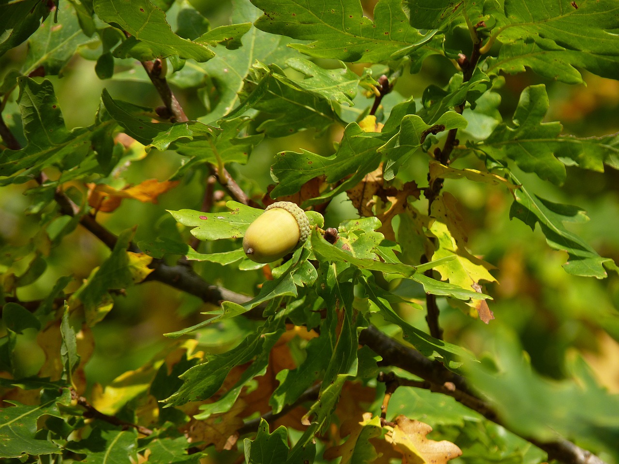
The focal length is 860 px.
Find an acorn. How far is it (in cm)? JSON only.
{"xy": [276, 232], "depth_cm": 27.8}
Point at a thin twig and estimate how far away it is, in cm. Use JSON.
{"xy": [446, 160], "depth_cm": 31.9}
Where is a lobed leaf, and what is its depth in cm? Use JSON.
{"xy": [329, 167], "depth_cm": 29.7}
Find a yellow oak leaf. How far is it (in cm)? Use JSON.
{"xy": [457, 249], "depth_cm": 30.7}
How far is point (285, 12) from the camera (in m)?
0.285
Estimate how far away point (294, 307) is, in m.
0.293
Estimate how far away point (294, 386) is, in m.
0.305
